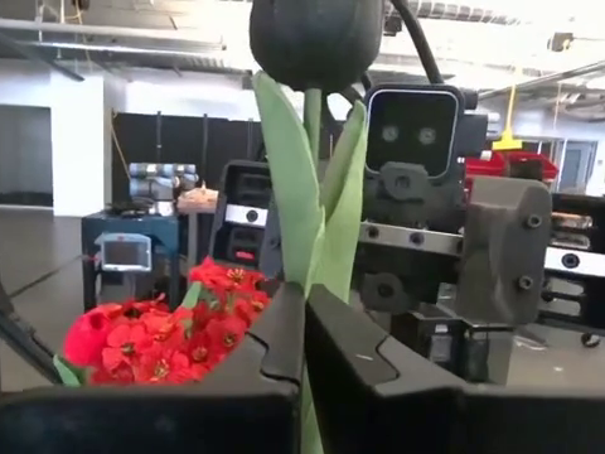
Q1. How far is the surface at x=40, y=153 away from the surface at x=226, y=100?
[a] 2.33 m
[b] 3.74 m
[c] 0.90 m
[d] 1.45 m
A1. [a]

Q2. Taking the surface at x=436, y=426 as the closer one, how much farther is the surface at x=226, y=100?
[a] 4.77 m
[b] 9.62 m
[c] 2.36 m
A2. [a]

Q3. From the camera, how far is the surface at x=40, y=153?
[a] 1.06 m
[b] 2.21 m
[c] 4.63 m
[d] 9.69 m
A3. [c]

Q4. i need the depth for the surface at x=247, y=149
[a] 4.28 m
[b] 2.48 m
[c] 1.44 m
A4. [a]

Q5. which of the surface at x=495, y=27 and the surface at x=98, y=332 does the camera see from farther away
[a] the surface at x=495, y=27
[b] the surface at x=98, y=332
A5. [a]

